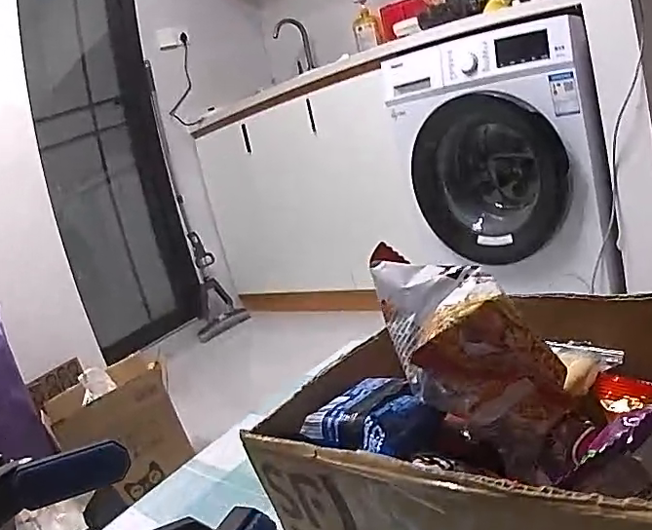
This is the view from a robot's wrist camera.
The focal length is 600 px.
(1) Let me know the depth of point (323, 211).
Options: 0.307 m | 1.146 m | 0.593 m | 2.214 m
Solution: 2.214 m
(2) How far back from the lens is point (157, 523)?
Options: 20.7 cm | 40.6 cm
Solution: 40.6 cm
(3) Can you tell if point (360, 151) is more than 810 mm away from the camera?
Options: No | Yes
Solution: Yes
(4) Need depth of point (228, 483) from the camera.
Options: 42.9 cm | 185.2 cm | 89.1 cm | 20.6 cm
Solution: 42.9 cm
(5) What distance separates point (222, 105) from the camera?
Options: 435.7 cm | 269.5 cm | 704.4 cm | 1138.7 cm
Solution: 269.5 cm
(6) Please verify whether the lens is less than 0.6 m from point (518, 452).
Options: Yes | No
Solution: Yes
